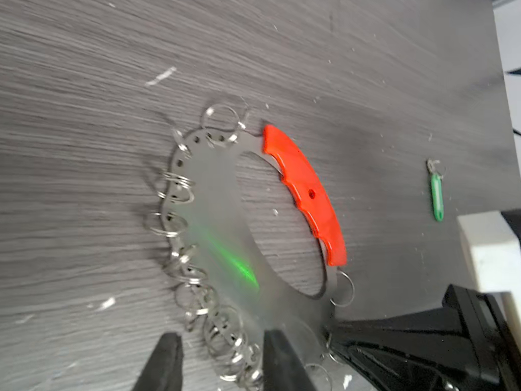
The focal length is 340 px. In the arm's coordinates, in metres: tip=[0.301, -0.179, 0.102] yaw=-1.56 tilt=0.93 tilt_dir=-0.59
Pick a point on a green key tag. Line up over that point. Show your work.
Green key tag: at (437, 197)
Going straight down, the gripper lands at: (111, 312)
Offset right in the picture: about 0.353 m
Offset up in the picture: about 0.078 m
Picture right, in the arm's axes = (cos(yaw), sin(yaw)) = (cos(-1.56), sin(-1.56)) = (0.011, -1.000)
Picture up, in the arm's axes = (-sin(yaw), cos(yaw)) = (1.000, 0.011)
Move = offset right * picture right + offset up * picture up = 0.353 * (0.011, -1.000) + 0.078 * (1.000, 0.011) = (0.082, -0.352) m
Target = tip + move = (0.301, -0.179) + (0.082, -0.352) = (0.383, -0.531) m
Length of the move = sqrt(0.082^2 + (-0.352)^2) = 0.361 m
Already lined up (within 0.02 m)? 0.361 >= 0.02, so no
